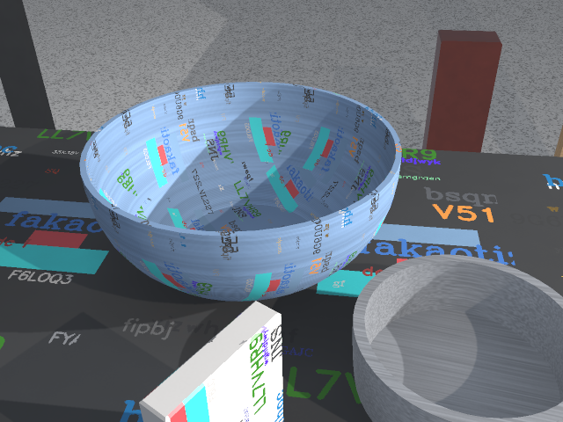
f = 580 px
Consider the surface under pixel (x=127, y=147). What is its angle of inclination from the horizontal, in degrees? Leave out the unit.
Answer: 80
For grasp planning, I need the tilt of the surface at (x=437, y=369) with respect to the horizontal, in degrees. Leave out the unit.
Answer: 0
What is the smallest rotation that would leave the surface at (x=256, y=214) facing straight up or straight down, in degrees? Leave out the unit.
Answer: 0
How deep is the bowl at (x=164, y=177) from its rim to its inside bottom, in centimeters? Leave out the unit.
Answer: 6
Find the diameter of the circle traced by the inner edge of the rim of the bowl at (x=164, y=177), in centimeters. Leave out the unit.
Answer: 15
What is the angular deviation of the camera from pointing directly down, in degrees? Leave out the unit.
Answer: 56
